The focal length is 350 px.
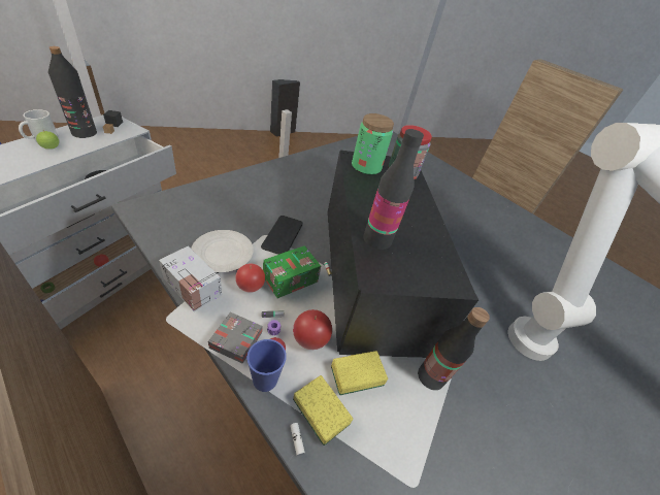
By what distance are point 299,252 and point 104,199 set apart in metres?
0.903

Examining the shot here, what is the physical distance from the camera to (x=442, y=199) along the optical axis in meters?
1.255

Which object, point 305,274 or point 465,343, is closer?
point 465,343

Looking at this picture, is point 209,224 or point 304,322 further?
point 209,224

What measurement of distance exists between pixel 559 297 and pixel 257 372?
630 mm

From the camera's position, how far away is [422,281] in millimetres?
642

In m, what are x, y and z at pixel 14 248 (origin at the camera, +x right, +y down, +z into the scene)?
(-1.004, 0.002, 1.101)

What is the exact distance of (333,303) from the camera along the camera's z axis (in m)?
0.839

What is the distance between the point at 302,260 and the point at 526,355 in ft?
1.882

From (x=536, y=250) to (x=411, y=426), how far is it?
2.535ft

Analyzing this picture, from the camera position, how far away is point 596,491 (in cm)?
63.1

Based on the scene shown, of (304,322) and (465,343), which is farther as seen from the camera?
(304,322)

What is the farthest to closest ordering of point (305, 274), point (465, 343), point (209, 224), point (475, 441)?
point (209, 224) → point (305, 274) → point (475, 441) → point (465, 343)

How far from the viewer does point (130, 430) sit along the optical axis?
52.06 inches

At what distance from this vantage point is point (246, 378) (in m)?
0.676

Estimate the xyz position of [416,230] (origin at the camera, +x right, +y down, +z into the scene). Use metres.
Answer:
(0.186, -0.037, 0.748)

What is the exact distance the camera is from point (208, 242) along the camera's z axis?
0.907 m

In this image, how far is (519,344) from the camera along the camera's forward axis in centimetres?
81.7

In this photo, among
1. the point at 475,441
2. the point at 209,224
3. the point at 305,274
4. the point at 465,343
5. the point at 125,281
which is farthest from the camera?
the point at 125,281

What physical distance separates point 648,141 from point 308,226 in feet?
2.475

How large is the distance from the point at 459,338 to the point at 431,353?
0.091m

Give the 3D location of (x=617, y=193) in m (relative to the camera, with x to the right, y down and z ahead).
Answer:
(0.516, -0.097, 0.621)

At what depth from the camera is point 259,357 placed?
2.167 ft
